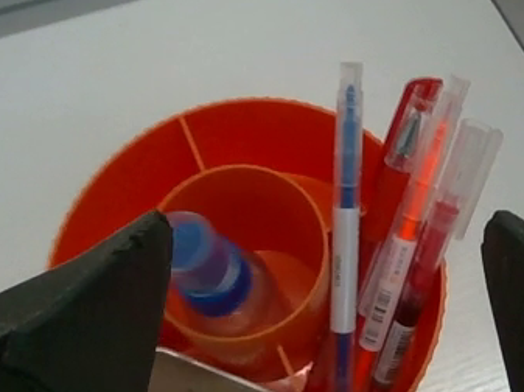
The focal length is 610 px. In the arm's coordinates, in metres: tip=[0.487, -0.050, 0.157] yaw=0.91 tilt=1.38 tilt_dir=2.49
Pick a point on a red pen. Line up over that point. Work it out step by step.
Red pen: pixel (478, 142)
Going straight down, the gripper lands at: (336, 317)
Gap right in the picture ≈ 0.048 m
Gap up in the picture ≈ 0.045 m
Picture right, in the arm's axes = (cos(yaw), sin(yaw)) = (cos(0.91), sin(0.91)) = (0.614, 0.790)
Picture up, in the arm's axes = (-sin(yaw), cos(yaw)) = (-0.790, 0.614)
Move = gap right × picture right + gap up × picture up = 0.048 × (0.614, 0.790) + 0.045 × (-0.790, 0.614) = (-0.006, 0.066) m
Goal = tip + move = (0.487, -0.050) + (-0.006, 0.066) = (0.481, 0.016) m
Length of the move = √((-0.006)² + 0.066²) = 0.066 m
Already lined up (within 0.02 m)? 0.066 ≥ 0.02, so no
